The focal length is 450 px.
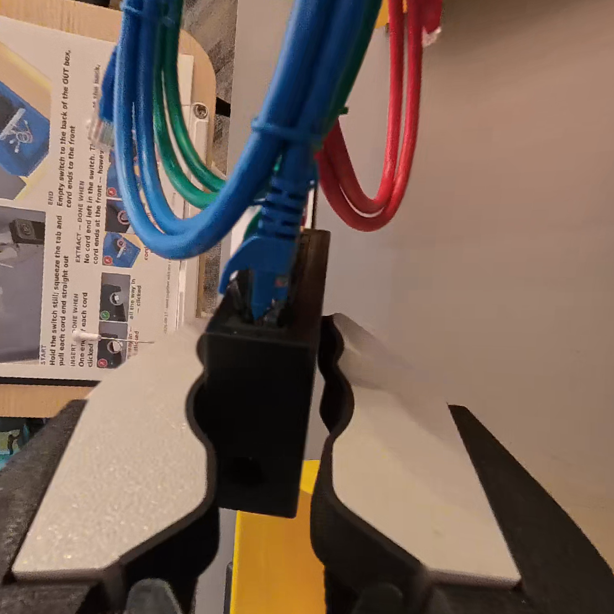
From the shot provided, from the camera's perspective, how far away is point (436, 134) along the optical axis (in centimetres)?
37.4

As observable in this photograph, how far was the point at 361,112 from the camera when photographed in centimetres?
44.0

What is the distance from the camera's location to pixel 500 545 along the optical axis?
66 mm

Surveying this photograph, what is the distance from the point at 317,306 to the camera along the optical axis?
0.104 meters

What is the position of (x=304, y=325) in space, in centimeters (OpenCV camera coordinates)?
(-0.2, 0.5, 9.6)

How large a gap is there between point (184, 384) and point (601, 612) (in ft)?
0.258

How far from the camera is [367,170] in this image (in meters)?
0.427

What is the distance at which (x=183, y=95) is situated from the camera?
0.387 m

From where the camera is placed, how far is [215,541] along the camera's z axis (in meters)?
0.072

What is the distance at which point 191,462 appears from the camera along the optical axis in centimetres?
7.5

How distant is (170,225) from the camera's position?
11.2 centimetres

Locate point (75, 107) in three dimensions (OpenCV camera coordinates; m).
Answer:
(-0.193, -0.160, 0.367)

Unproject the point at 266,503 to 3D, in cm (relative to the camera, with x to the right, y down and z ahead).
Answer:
(-1.1, 4.9, 10.5)

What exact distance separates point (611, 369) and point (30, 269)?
0.414m
